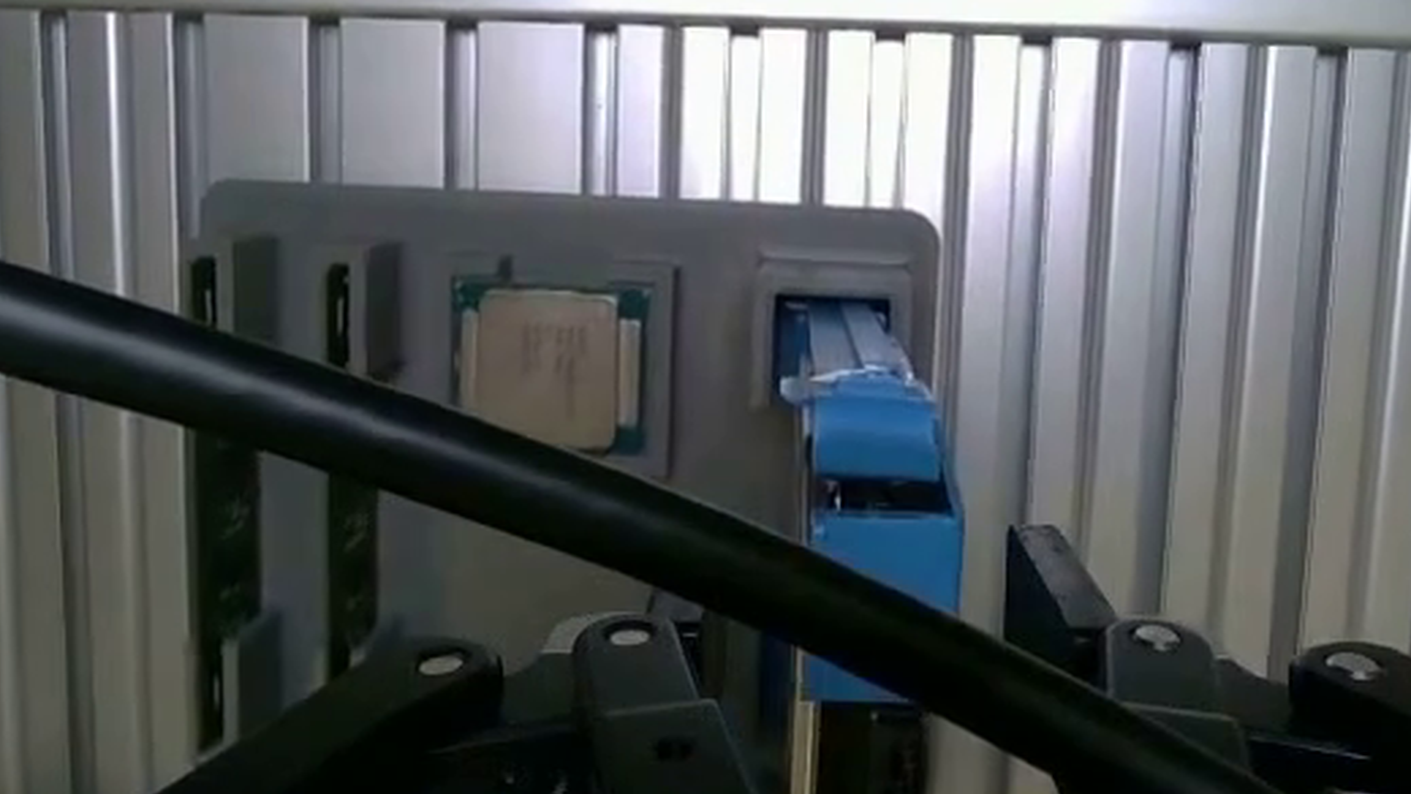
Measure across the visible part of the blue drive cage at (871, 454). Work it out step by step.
Actual span: about 1.8 cm
Opposite edges: (806, 467), (942, 442)
Span in the image = sqrt((942 - 806)^2 + (467 - 442)^2) = 138 px
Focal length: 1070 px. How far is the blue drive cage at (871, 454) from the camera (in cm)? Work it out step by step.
Depth = focal length * actual span / span in the image = 1070 * 1.8 / 138 = 14.0 cm
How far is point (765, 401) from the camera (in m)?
0.284
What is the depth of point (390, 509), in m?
0.307
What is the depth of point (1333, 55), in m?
0.295
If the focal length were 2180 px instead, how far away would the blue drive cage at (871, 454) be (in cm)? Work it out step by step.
Depth = focal length * actual span / span in the image = 2180 * 1.8 / 138 = 28.4 cm
